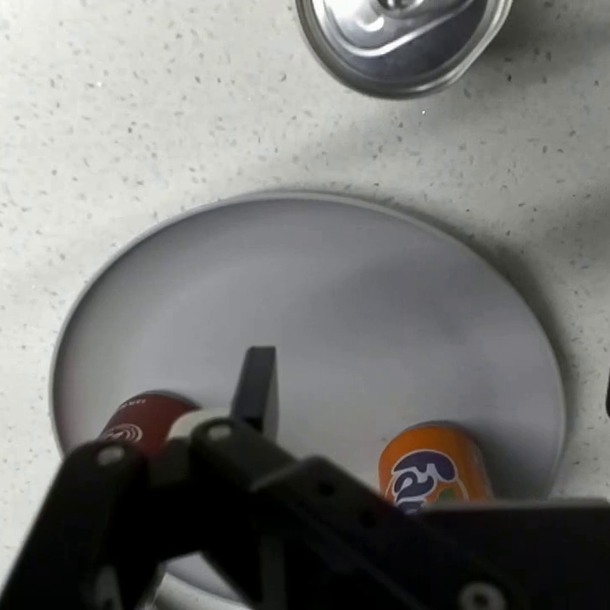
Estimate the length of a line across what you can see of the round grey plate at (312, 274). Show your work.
Physical size ~ 23.5 cm
Opposite edges: (75, 308), (557, 365)
Apparent size = sqrt((557 - 75)**2 + (365 - 308)**2) = 485 px
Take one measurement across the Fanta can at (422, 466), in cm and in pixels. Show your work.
Physical size ~ 5.3 cm
Opposite edges: (379, 474), (481, 457)
Apparent size = sqrt((481 - 379)**2 + (474 - 457)**2) = 103 px
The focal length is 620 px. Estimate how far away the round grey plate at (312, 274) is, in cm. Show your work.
Distance from the camera = focal length * physical size / apparent size = 620 * 23.5 / 485 = 30.0 cm
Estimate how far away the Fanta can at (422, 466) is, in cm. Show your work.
Distance from the camera = focal length * physical size / apparent size = 620 * 5.3 / 103 = 31.9 cm
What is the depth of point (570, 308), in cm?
29.9
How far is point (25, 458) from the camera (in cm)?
36.0
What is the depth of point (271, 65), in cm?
25.9
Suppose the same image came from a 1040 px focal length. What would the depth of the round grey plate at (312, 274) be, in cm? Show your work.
Distance from the camera = focal length * physical size / apparent size = 1040 * 23.5 / 485 = 50.4 cm
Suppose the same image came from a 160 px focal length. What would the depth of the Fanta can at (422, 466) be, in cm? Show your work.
Distance from the camera = focal length * physical size / apparent size = 160 * 5.3 / 103 = 8.2 cm
